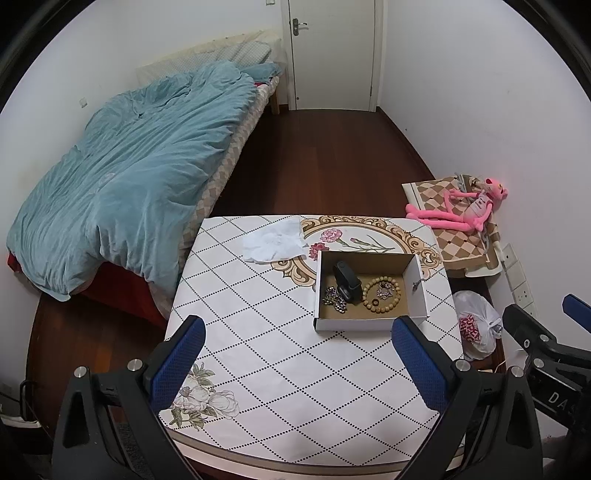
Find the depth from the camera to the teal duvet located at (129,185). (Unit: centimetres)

38.8 centimetres.

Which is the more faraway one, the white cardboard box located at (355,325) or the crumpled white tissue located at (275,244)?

The crumpled white tissue.

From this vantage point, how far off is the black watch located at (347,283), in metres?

0.366 metres.

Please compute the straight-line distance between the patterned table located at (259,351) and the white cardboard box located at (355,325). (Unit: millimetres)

162 millimetres.

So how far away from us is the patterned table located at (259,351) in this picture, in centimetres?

34.8 centimetres.

